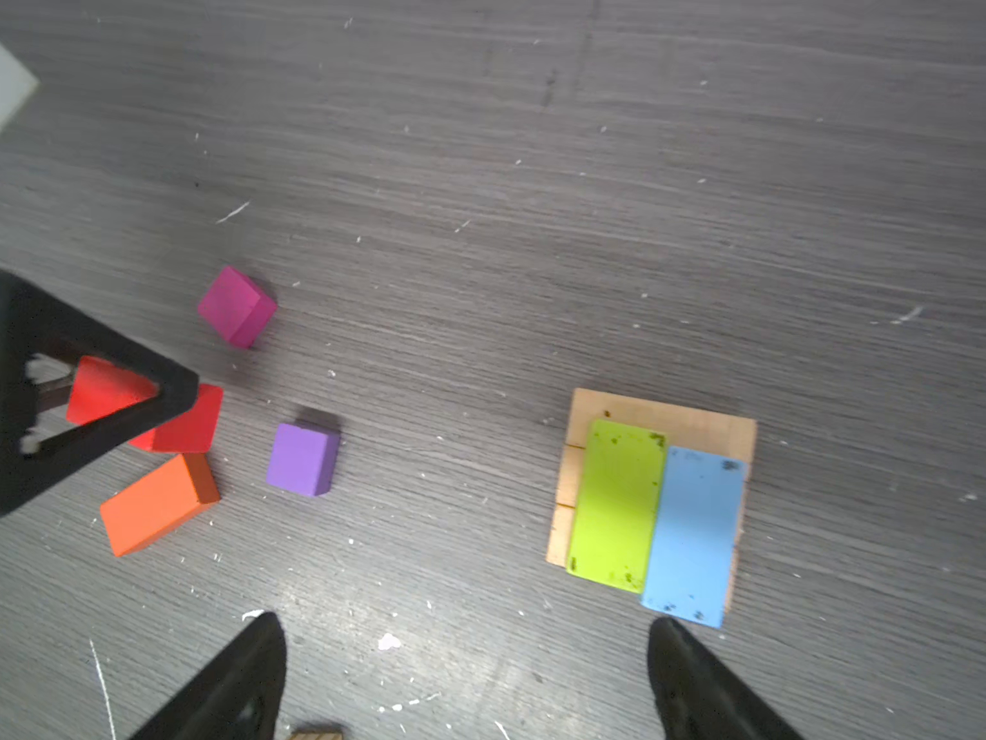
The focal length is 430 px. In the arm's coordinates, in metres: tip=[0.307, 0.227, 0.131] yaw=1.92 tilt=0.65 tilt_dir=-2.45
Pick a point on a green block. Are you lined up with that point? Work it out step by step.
Green block: at (614, 501)
Spot straight below the gripper: (525, 535)
Gap right in the image ≈ 0.039 m
Gap up in the image ≈ 0.018 m
Image right, in the arm's axes = (cos(yaw), sin(yaw)) = (cos(1.92), sin(1.92)) = (-0.342, 0.940)
Image up, in the arm's axes = (-sin(yaw), cos(yaw)) = (-0.940, -0.342)
Move = gap right * image right + gap up * image up = 0.039 * (-0.342, 0.940) + 0.018 * (-0.940, -0.342) = (-0.030, 0.031) m
Goal = tip + move = (0.307, 0.227) + (-0.030, 0.031) = (0.277, 0.258) m
Length of the move = sqrt((-0.030)^2 + 0.031^2) = 0.043 m
Lined up (within 0.02 m)? 0.043 >= 0.02, so no
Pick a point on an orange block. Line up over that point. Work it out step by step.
Orange block: at (158, 501)
Spot straight below the gripper: (525, 535)
Gap right in the image ≈ -0.197 m
Gap up in the image ≈ 0.012 m
Image right, in the arm's axes = (cos(yaw), sin(yaw)) = (cos(1.92), sin(1.92)) = (-0.342, 0.940)
Image up, in the arm's axes = (-sin(yaw), cos(yaw)) = (-0.940, -0.342)
Move = gap right * image right + gap up * image up = -0.197 * (-0.342, 0.940) + 0.012 * (-0.940, -0.342) = (0.056, -0.189) m
Goal = tip + move = (0.307, 0.227) + (0.056, -0.189) = (0.363, 0.038) m
Length of the move = sqrt(0.056^2 + (-0.189)^2) = 0.197 m
Already lined up (within 0.02 m)? 0.197 >= 0.02, so no
